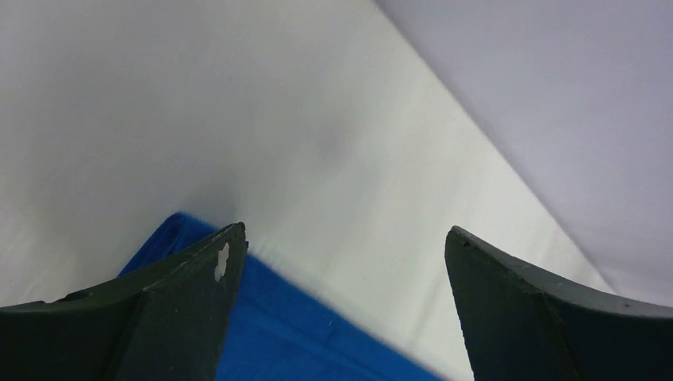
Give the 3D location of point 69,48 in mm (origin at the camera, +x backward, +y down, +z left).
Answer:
(-117, -49, 95)

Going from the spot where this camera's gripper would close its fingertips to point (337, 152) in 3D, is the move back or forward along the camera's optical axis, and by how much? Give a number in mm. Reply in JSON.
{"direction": "forward", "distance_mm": 34}

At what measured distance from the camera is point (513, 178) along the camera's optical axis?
284mm

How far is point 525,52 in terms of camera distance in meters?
0.172

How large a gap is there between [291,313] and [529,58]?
0.594 feet

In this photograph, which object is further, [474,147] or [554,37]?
[474,147]

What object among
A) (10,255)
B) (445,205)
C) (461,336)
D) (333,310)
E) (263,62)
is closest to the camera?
(10,255)

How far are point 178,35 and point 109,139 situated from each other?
49 millimetres

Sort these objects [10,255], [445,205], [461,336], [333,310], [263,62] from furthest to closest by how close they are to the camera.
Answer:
[461,336], [445,205], [333,310], [263,62], [10,255]

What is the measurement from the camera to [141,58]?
0.424 ft

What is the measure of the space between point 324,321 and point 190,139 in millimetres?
122

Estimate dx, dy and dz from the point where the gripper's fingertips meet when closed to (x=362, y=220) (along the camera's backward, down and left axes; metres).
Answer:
(-0.050, -0.002, -0.012)

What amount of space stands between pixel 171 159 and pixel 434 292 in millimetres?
193

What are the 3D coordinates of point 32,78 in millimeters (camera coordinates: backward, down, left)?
(-113, -37, 104)

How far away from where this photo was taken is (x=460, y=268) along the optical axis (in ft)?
0.421

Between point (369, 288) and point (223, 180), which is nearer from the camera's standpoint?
point (223, 180)

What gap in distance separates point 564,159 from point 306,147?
0.186 meters

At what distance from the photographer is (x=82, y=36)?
0.119 m

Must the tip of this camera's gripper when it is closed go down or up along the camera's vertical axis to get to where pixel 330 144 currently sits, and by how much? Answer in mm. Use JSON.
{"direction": "up", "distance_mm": 43}

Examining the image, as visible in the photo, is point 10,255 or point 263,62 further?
point 263,62

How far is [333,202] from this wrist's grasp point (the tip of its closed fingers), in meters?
0.040

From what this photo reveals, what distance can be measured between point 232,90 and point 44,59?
0.063 m

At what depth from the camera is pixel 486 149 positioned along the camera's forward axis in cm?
25.7

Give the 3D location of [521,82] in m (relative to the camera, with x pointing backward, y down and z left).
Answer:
(-0.192, -0.061, -0.101)

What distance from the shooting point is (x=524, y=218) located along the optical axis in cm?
30.2

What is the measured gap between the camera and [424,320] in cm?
24.5

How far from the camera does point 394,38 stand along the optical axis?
0.636 ft
